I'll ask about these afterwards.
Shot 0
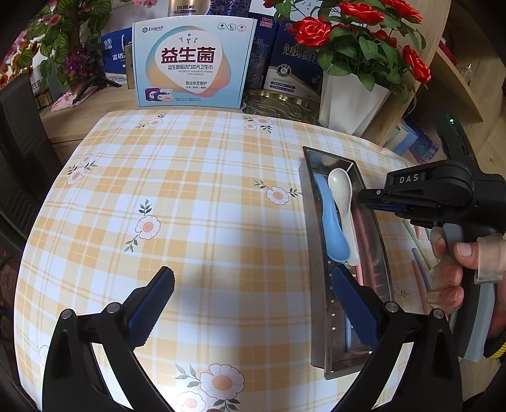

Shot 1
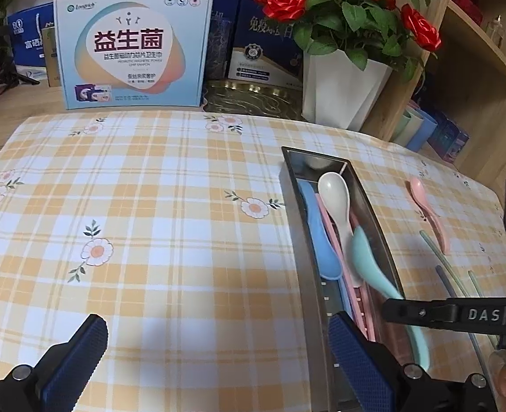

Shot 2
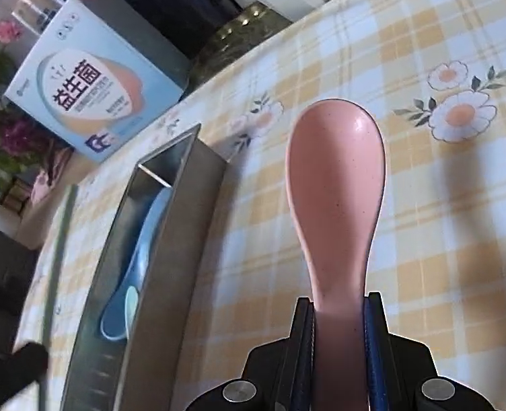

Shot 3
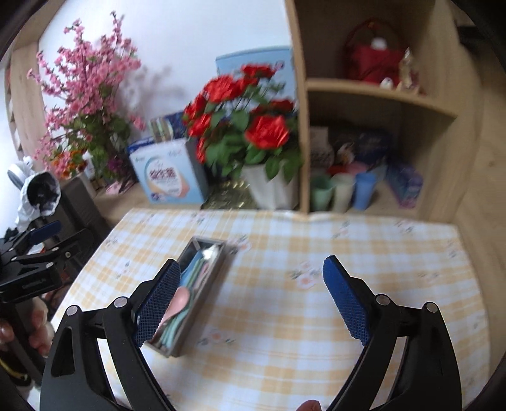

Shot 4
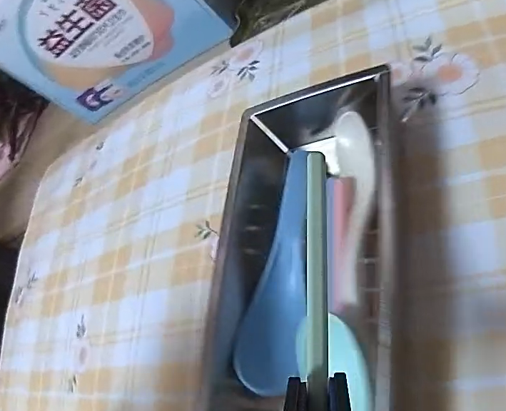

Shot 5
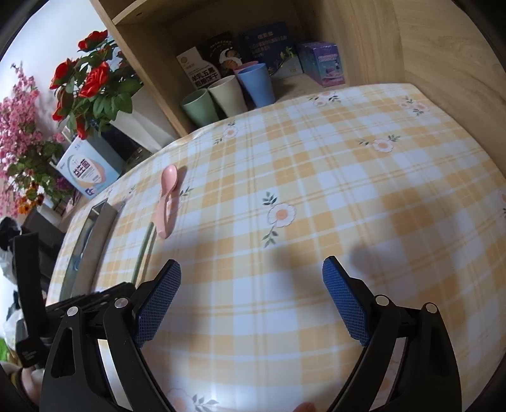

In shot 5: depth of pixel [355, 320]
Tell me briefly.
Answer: Somewhere near 0.07 m.
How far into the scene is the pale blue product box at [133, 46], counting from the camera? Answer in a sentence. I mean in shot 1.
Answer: I'd estimate 0.38 m.
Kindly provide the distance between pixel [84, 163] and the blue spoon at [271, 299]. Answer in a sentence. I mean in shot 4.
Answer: That's roughly 0.36 m.
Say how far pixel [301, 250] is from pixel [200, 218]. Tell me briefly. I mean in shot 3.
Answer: Somewhere around 0.32 m.
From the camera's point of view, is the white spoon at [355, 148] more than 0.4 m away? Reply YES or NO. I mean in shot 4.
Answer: NO
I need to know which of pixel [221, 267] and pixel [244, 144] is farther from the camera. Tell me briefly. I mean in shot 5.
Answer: Pixel [244, 144].
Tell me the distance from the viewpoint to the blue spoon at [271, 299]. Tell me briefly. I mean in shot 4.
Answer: Roughly 0.23 m from the viewpoint.
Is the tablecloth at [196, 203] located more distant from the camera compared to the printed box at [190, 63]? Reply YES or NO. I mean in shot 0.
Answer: NO
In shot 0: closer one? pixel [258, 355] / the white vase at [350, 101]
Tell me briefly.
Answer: Pixel [258, 355].
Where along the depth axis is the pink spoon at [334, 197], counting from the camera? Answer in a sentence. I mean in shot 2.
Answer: The pink spoon at [334, 197] sits about 0.14 m away.
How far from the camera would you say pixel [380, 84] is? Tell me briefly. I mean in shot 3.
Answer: Looks like 0.38 m.
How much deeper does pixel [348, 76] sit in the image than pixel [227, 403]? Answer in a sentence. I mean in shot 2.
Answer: Depth difference is 0.22 m.
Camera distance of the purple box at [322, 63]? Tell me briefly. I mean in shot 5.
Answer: Roughly 0.35 m from the viewpoint.
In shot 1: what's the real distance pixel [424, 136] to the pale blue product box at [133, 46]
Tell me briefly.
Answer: Around 0.67 m, point to point.
